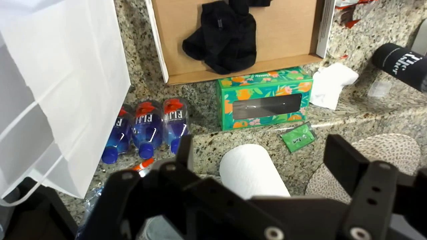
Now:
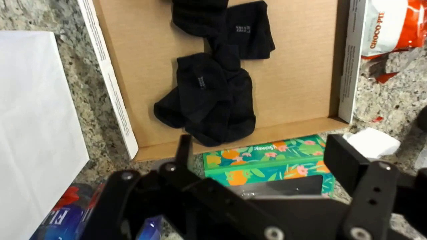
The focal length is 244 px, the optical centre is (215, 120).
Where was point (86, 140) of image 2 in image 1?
[129, 69]
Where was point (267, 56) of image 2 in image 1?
[268, 4]
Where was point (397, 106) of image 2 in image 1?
[358, 47]
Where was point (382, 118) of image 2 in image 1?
[347, 56]
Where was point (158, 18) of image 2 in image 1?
out of view
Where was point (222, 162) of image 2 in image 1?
[233, 84]
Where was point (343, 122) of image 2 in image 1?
[319, 58]
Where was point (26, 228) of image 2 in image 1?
[112, 119]
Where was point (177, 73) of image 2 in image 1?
[201, 16]
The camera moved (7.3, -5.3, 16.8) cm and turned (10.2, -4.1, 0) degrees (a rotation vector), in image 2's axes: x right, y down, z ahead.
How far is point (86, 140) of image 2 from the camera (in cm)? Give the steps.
In image 1: (129, 69)
Lens distortion: small
Without the rotation = (129, 69) rotated by (-10.2, 4.1, 0) degrees = (150, 114)
Shift in x = 150 − 86 = 64 px
Pixels from centre = 150 − 215 = -65 px
Depth = (focal length × move right − pixels from centre × move ahead) ÷ shift = (244 × 7.3 − (-65) × 16.8) ÷ 64 = (1781.2 − (-1092)) ÷ 64 = 2873.2 ÷ 64 = 44.9 cm
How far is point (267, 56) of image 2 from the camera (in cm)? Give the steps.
In image 1: (268, 4)
Lens distortion: small
Without the rotation = (268, 4) rotated by (-10.2, 4.1, 0) degrees = (283, 52)
Shift in x = 283 − 267 = 16 px
Pixels from centre = 283 − 215 = 68 px
Depth = (focal length × move right − pixels from centre × move ahead) ÷ shift = (244 × 7.3 − 68 × 16.8) ÷ 16 = (1781.2 − 1142.4) ÷ 16 = 638.8 ÷ 16 = 39.9 cm
